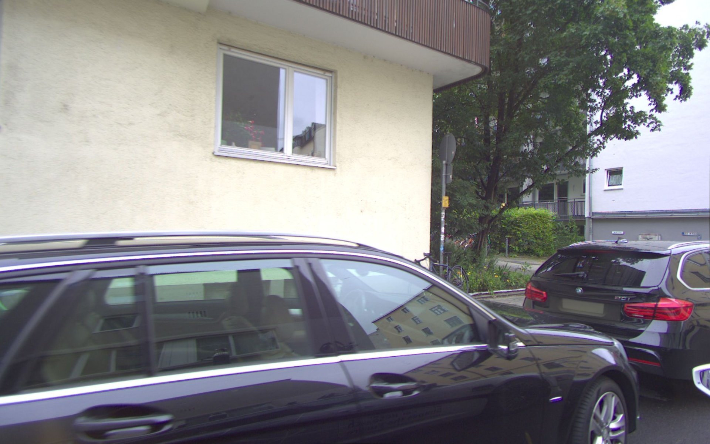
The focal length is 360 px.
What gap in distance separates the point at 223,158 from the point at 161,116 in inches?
34.7

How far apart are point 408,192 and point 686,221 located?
1646 cm

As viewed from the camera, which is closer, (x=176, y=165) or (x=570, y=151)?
(x=176, y=165)

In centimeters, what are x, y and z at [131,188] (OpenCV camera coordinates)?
(-281, -44, 453)

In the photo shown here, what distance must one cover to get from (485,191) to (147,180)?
7.99 m

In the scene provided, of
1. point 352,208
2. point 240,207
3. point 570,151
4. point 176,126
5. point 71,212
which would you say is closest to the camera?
point 71,212

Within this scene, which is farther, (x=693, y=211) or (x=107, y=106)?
(x=693, y=211)

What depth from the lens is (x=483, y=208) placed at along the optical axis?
978 centimetres

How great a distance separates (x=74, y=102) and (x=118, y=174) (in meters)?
0.88

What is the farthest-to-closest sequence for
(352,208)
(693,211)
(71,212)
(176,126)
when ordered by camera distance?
(693,211), (352,208), (176,126), (71,212)

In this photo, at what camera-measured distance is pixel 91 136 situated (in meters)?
4.30

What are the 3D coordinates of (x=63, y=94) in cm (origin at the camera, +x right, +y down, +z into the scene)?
(-338, -144, 417)

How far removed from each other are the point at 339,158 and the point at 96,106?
3264 millimetres

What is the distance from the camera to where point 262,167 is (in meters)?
5.33

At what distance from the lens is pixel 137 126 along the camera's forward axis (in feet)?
14.9

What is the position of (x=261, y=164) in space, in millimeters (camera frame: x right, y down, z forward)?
(-1404, -845, 5339)

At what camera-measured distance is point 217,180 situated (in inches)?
198

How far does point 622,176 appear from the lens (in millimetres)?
18002

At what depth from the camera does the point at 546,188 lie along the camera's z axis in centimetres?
2644

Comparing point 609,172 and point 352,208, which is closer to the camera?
point 352,208

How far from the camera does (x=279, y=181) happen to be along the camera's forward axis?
551 cm

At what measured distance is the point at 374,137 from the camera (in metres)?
6.32

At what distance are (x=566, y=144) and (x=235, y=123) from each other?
835cm
